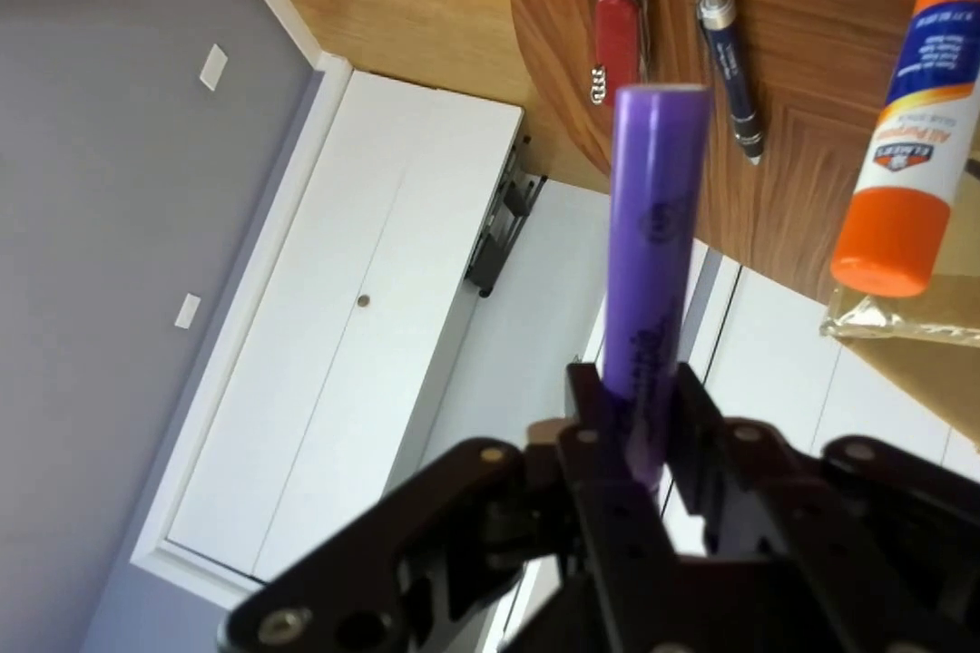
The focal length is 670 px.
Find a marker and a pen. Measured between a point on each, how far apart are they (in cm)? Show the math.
Marker: pixel (657, 199), depth ≈ 12.3 cm
Pen: pixel (730, 82), depth ≈ 29.1 cm
Difference in the image plane ≈ 10.9 cm
Depth difference = 29.1 − 12.3 = 16.8 cm
Total distance = √(difference in the image plane² + depth difference²) = √(10.9² + 16.8²) = 20.0 cm
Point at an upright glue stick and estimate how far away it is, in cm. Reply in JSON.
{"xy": [916, 163], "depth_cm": 19.3}
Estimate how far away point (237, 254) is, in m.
2.441
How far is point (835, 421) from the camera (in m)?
2.104
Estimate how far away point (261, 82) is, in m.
2.300
